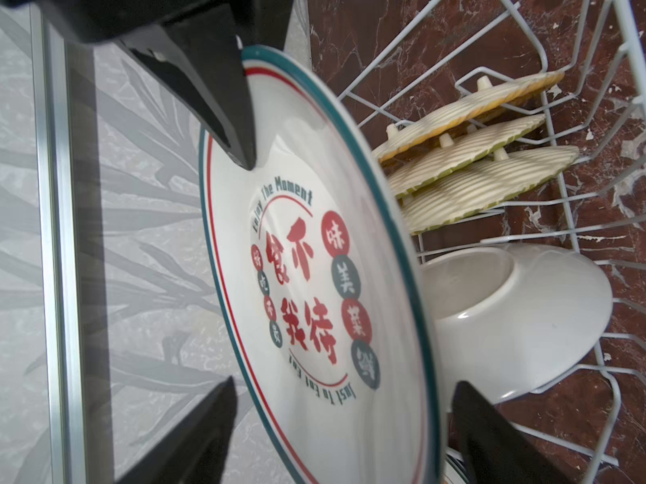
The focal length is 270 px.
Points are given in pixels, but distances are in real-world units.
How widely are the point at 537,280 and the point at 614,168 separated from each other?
122mm

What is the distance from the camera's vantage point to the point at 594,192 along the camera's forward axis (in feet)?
0.680

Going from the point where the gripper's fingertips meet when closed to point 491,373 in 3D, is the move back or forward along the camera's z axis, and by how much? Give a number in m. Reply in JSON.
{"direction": "forward", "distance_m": 0.045}

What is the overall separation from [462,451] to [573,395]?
238 millimetres

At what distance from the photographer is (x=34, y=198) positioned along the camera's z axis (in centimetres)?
38.5

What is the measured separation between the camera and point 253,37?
103 millimetres

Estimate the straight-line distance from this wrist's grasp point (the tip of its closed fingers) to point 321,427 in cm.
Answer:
6.0

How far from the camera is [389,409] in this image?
8.9 centimetres

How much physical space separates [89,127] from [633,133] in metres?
0.619

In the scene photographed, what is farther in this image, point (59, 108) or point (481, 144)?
point (59, 108)

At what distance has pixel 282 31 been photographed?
0.353ft

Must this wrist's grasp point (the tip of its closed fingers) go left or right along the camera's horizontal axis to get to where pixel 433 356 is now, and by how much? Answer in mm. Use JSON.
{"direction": "right", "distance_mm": 18}

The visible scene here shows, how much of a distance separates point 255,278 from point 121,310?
1.142 ft

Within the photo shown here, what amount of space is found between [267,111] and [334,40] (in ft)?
1.608

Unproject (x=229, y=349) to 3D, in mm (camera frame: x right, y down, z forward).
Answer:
(-163, 179, 496)

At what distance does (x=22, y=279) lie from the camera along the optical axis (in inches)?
14.79

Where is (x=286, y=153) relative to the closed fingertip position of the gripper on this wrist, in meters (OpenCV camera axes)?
(-0.022, -0.084, 0.019)

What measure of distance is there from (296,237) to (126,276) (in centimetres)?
40.8

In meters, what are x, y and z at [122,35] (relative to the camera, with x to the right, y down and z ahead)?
(-0.049, -0.048, 0.071)

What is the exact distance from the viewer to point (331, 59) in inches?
20.03

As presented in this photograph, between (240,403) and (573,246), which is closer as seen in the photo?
(573,246)

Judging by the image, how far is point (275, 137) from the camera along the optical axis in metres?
0.116

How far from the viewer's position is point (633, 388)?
0.637ft

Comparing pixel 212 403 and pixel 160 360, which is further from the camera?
pixel 160 360

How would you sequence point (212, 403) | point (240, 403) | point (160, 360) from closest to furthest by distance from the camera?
point (212, 403)
point (160, 360)
point (240, 403)

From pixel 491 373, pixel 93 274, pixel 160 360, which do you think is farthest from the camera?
pixel 160 360

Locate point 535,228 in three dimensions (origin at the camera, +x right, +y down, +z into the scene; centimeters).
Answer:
(20.4, -1.2, 24.5)
